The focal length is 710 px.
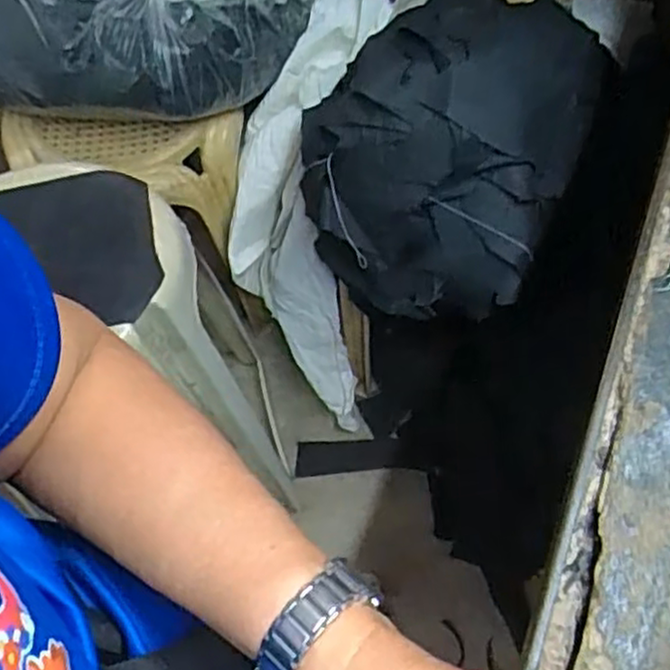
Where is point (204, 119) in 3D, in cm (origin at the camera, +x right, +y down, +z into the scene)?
(-17.4, -28.6, 95.9)

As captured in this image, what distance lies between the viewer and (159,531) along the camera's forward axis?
28.7cm

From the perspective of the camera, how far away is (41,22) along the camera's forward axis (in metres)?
0.913

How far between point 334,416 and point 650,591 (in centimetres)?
83.9

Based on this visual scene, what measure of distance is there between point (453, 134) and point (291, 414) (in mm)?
627

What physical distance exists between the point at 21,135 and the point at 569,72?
784 mm

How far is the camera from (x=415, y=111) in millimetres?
719

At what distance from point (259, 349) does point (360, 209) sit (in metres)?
0.521

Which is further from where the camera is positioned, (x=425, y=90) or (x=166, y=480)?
(x=425, y=90)

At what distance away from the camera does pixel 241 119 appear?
0.983 m

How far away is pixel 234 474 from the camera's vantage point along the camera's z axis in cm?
30.7

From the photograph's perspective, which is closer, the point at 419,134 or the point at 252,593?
the point at 252,593

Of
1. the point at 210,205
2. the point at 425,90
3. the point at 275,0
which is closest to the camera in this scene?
the point at 425,90

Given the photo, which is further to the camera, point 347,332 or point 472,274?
point 347,332

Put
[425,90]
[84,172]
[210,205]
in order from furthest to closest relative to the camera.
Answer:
[210,205] → [84,172] → [425,90]

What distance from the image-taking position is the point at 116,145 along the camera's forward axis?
3.391 ft

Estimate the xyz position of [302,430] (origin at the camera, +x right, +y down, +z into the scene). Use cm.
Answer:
(-5.6, 16.2, 121.1)

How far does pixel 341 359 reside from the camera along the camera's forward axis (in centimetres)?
112.4

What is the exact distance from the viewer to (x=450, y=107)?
2.279 feet

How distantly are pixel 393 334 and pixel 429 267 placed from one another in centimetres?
39.6

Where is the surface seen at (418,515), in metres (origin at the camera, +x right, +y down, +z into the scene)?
(0.133, 0.286, 1.129)

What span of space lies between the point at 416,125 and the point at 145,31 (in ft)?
1.241

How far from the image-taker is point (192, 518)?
289 millimetres
